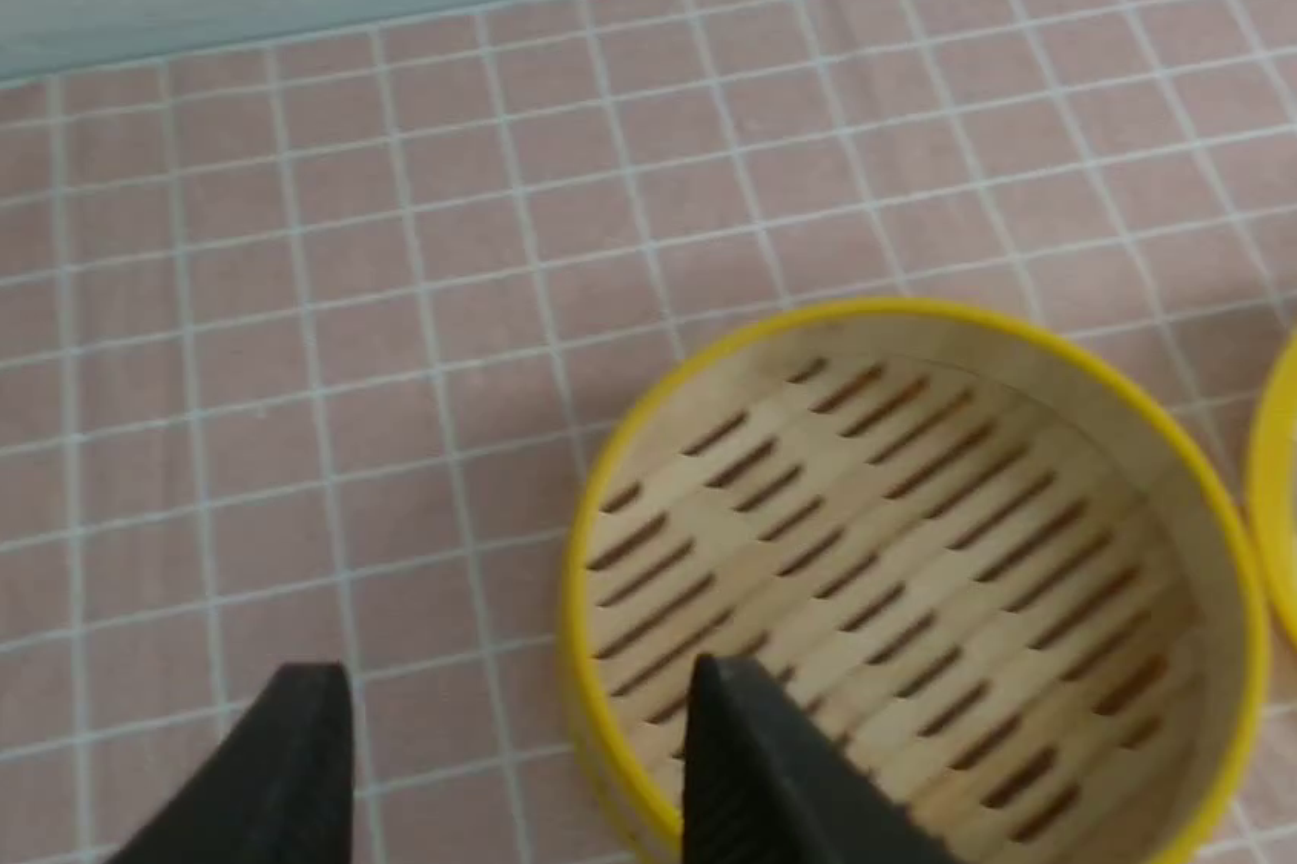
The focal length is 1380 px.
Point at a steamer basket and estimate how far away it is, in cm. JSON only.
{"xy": [1214, 524], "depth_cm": 46.6}
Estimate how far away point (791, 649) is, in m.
0.474
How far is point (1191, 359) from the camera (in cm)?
55.1
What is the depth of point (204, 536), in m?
0.522
